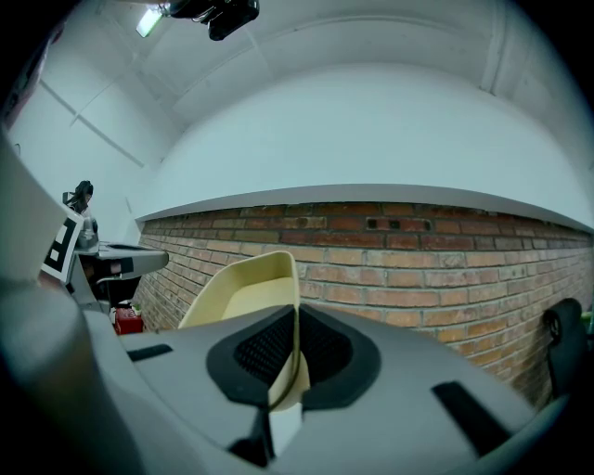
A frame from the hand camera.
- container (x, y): (242,289)
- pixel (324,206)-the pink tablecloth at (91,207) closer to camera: Not in the image.
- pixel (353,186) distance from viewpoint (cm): 34.8
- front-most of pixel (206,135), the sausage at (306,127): Not in this picture.
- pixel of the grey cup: Grey cup not visible.
